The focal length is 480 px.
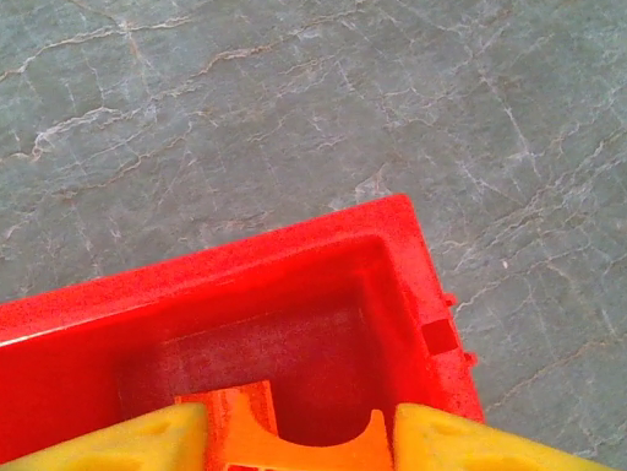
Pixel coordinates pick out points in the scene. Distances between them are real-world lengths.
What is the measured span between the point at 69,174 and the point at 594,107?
0.226m

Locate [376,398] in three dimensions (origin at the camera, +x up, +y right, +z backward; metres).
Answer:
(-0.061, 0.023, -0.178)

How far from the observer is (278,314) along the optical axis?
0.185 metres

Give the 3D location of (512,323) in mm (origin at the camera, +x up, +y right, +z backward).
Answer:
(-34, 77, -186)

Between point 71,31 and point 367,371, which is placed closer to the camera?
point 367,371

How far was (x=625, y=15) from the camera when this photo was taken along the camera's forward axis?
21.8 cm

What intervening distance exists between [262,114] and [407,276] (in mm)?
122

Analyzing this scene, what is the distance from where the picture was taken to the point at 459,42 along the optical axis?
0.215 m

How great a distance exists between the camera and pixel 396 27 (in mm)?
217

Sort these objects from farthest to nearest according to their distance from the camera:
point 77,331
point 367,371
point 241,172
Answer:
point 241,172
point 367,371
point 77,331

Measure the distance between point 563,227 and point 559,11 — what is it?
0.330 ft

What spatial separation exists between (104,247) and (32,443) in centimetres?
9.1

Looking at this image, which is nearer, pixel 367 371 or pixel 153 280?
pixel 153 280

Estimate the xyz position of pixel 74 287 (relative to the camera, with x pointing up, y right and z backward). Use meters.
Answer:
(-0.012, -0.057, -0.112)

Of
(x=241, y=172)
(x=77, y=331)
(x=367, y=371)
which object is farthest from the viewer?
(x=241, y=172)

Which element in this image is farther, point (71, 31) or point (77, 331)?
point (71, 31)

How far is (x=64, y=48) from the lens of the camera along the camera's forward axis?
21.7 centimetres

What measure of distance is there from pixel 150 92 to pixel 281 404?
14.4cm

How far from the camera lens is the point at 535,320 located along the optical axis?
0.611 feet

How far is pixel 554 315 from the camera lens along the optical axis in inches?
7.35

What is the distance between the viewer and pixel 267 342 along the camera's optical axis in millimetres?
182

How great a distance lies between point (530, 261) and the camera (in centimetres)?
19.2

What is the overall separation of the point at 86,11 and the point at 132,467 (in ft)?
0.727
